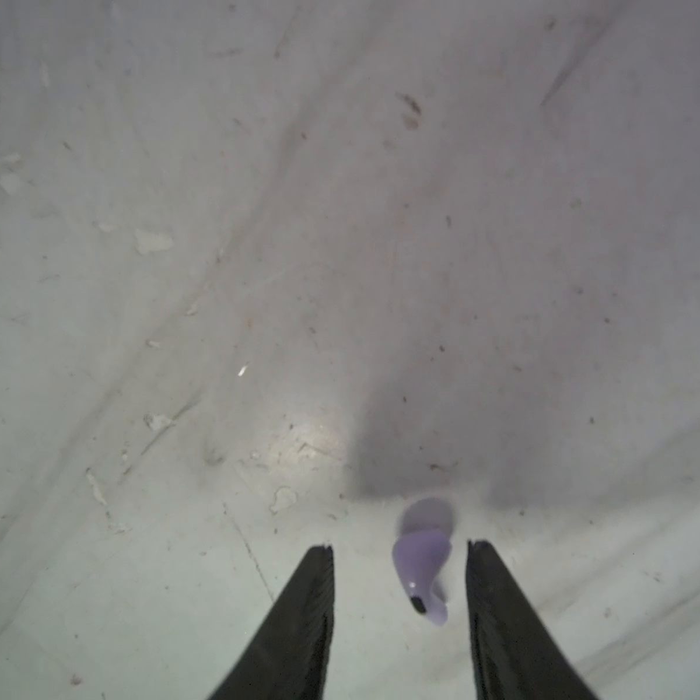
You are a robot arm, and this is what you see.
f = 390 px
[request] What distance is the lilac earbud from the robot's fingertips?
[reply] 0.6 inches.
